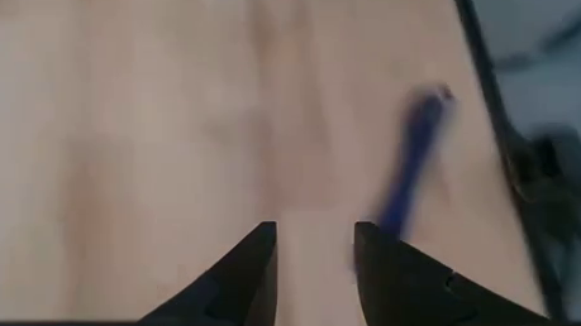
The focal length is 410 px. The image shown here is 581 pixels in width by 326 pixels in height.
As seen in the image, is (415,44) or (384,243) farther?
(415,44)

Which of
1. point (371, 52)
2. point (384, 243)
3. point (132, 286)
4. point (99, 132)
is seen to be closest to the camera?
point (384, 243)

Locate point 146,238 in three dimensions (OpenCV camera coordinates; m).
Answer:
(-0.095, 0.050, 0.266)

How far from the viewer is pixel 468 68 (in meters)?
0.38

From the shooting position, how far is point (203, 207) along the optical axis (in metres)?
0.28

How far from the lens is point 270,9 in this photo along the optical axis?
34.7 centimetres

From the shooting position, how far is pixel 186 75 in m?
0.31

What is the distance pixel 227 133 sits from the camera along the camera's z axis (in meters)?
0.30

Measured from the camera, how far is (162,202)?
276 mm

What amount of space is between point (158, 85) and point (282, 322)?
0.19 metres

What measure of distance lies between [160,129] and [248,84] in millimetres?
77

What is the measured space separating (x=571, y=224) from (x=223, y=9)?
0.32 meters

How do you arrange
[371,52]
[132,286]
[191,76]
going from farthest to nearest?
[371,52]
[191,76]
[132,286]

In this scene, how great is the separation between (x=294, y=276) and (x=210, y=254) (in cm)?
5.9

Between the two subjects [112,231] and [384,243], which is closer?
[384,243]

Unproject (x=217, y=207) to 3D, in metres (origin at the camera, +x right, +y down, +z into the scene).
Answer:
(-0.051, 0.031, 0.283)

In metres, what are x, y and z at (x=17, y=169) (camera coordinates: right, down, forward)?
(-0.179, 0.005, 0.262)

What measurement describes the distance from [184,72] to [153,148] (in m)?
0.07

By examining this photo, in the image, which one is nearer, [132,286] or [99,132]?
[132,286]

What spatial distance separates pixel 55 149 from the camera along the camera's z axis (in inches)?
10.69

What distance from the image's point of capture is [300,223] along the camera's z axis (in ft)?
0.96

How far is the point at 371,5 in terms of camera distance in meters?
0.37

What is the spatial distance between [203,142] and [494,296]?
9.93 inches
